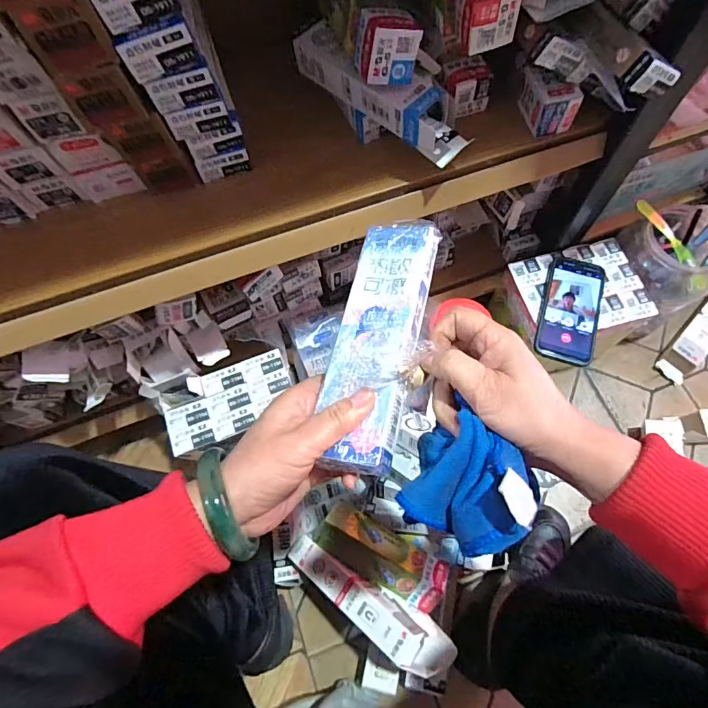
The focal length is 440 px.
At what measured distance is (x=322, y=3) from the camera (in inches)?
17.69

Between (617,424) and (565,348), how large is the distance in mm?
243

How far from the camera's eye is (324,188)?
19.94 inches

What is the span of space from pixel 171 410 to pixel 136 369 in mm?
67

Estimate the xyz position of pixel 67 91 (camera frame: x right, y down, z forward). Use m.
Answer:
(-0.213, -0.198, 0.338)

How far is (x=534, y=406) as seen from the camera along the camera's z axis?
0.27m

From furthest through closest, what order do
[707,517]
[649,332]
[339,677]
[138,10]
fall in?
[649,332]
[339,677]
[138,10]
[707,517]

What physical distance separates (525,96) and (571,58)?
0.07 meters

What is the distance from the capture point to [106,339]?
53.0 cm

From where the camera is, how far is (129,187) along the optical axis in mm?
447

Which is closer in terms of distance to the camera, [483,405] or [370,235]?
[483,405]

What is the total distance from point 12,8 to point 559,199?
60.8 cm

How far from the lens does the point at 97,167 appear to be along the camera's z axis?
1.381ft

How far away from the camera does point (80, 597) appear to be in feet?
0.81

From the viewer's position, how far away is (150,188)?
450mm

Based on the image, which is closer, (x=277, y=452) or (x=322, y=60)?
(x=277, y=452)

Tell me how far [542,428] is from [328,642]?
54.6 centimetres

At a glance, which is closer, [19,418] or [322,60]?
[322,60]

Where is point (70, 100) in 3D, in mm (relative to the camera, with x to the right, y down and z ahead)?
(-216, -195, 345)

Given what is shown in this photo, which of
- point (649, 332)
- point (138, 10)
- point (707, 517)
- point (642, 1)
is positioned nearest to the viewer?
point (707, 517)

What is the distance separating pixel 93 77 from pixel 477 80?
350 millimetres

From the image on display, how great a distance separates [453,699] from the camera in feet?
2.02

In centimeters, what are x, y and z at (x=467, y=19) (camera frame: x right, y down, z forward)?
(10.0, -29.1, 36.9)
